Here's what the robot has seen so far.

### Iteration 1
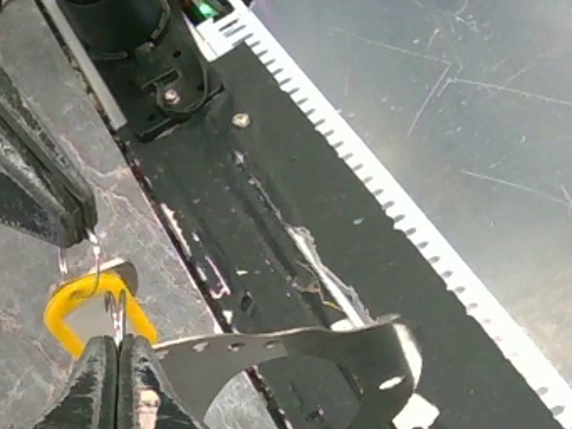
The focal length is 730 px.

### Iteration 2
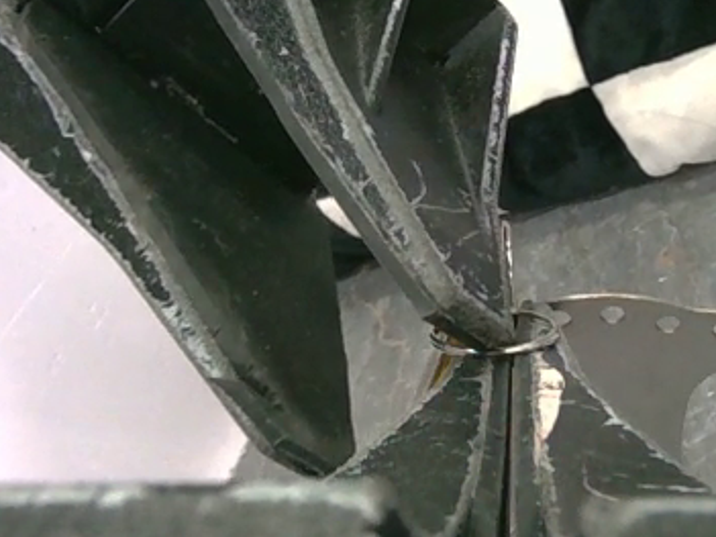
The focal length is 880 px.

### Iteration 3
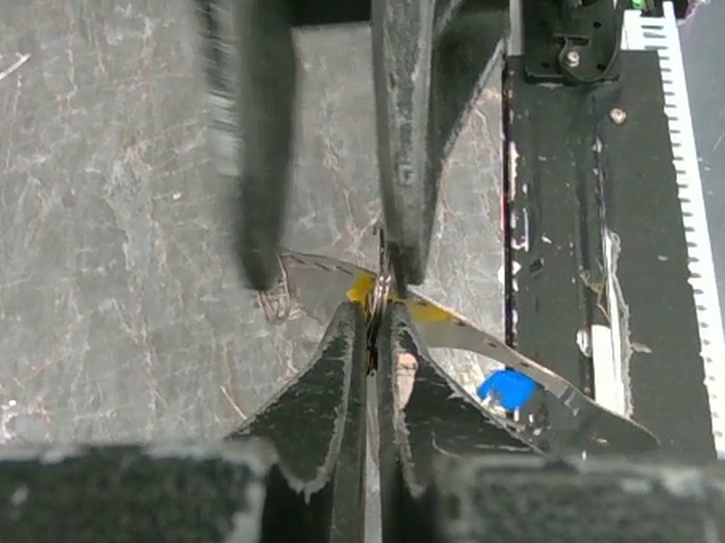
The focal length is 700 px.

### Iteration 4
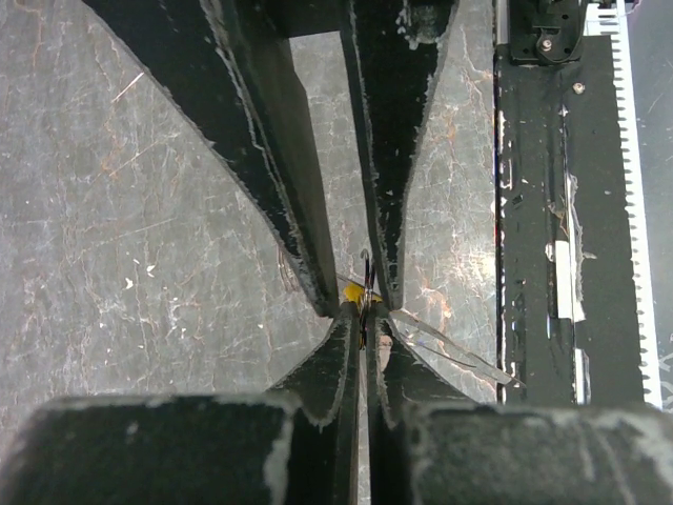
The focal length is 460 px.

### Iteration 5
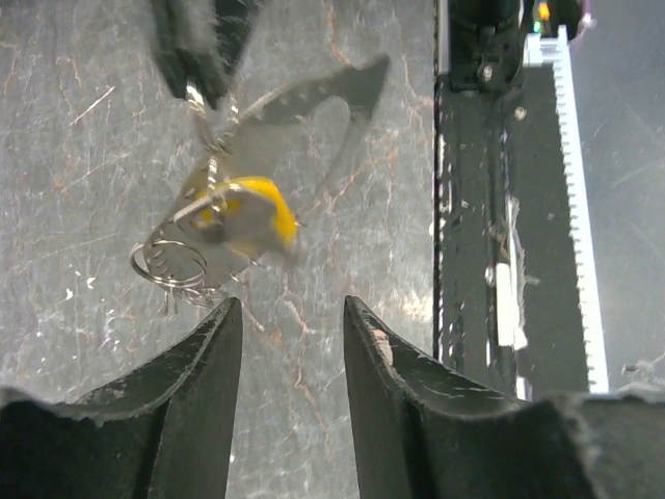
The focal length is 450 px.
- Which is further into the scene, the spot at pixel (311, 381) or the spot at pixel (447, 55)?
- the spot at pixel (447, 55)
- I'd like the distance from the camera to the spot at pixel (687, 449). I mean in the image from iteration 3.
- ~39.4cm
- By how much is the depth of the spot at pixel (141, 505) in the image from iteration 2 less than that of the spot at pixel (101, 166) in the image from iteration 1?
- 46.4cm
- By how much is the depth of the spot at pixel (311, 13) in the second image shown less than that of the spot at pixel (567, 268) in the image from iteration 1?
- 29.1cm
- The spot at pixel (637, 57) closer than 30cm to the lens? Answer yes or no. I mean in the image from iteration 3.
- no
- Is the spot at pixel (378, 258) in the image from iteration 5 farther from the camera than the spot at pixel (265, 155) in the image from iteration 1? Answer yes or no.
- no
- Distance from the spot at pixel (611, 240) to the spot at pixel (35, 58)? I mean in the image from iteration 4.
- ~65.0cm
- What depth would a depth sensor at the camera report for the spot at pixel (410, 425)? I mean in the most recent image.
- ~6.3cm
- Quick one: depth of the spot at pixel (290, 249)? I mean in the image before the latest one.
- ~10.8cm
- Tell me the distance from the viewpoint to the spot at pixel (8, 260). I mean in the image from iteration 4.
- ~48.5cm
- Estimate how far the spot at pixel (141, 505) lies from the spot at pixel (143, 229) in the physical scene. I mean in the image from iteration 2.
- ~9.3cm
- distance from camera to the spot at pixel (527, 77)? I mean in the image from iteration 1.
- ~47.4cm
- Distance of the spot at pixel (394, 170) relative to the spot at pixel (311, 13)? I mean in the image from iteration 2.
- ~2.4cm
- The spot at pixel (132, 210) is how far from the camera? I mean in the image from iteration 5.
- ~45.1cm
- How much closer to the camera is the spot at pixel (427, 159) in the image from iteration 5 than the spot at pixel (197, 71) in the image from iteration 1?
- 7.0cm
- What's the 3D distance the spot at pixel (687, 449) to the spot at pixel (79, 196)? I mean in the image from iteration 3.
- ~42.0cm
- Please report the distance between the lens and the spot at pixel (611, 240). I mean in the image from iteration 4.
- ~38.5cm
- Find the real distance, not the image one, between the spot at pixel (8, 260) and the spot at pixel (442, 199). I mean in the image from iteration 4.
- ~44.1cm
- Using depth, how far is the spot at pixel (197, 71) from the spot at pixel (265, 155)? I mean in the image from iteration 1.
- ~8.8cm
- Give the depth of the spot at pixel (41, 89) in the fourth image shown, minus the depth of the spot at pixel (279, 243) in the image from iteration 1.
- 9.0cm
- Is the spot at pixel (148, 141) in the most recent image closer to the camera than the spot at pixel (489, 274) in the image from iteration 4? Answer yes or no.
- no
